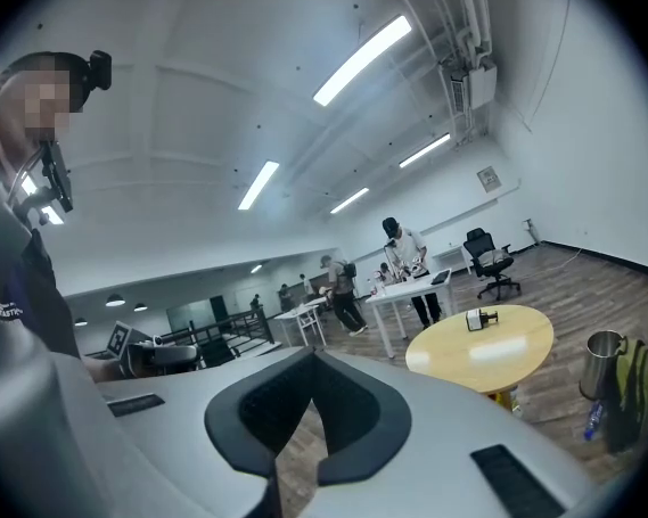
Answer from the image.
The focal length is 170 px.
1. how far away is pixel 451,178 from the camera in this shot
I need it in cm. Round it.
399
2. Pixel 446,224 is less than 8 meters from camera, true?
yes
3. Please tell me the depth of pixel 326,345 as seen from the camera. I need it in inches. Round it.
123
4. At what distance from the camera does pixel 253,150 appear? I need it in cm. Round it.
280
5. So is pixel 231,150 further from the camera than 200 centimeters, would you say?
yes
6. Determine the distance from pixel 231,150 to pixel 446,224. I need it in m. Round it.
5.55
